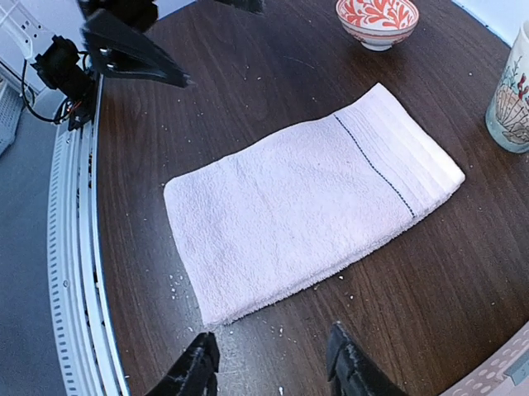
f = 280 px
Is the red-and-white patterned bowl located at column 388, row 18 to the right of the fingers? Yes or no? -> yes
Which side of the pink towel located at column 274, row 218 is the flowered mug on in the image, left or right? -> right
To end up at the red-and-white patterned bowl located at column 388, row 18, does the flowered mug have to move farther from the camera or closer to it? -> farther
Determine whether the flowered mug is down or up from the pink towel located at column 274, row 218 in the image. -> up
